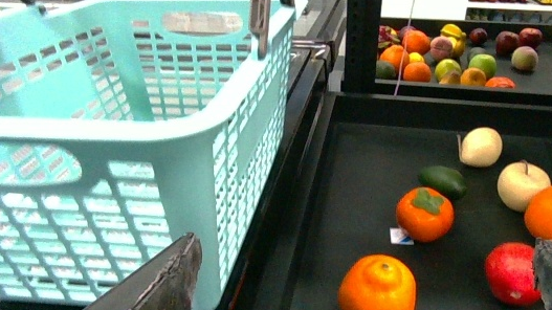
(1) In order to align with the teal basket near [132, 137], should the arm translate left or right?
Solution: left
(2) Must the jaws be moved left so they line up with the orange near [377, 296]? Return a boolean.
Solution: false
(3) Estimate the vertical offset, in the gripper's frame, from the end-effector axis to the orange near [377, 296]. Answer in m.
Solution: Go 0.298 meters down.
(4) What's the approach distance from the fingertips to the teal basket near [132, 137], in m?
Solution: It's 0.101 meters.
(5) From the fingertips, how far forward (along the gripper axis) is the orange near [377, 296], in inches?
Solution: Approx. 10.0 inches.
